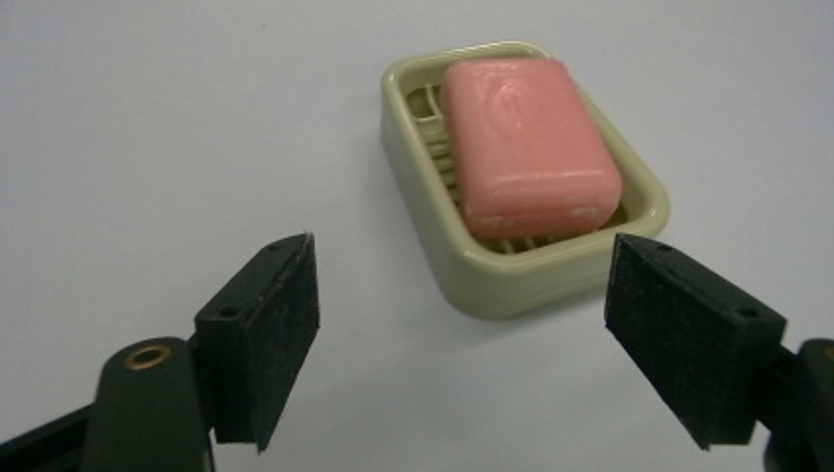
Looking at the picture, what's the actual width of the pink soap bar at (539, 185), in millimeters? Close to 52 mm.
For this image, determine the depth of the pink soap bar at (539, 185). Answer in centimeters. It's 14.2 cm away.
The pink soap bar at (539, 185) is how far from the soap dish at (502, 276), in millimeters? It's about 33 mm.
